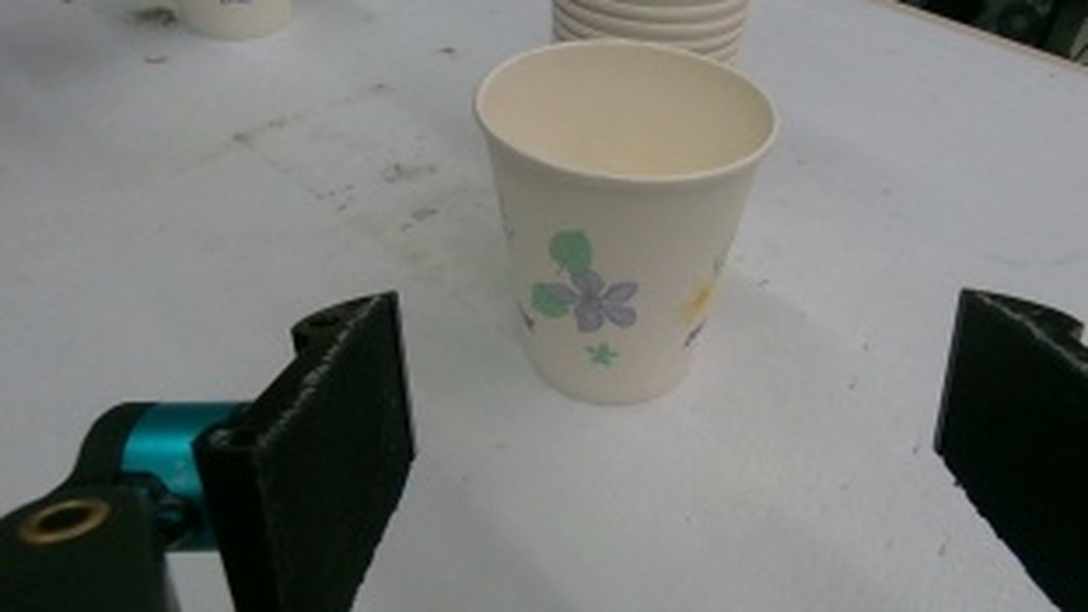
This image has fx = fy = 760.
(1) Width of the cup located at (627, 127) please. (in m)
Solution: 0.059 m
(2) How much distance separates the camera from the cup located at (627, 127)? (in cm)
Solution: 21.5 cm
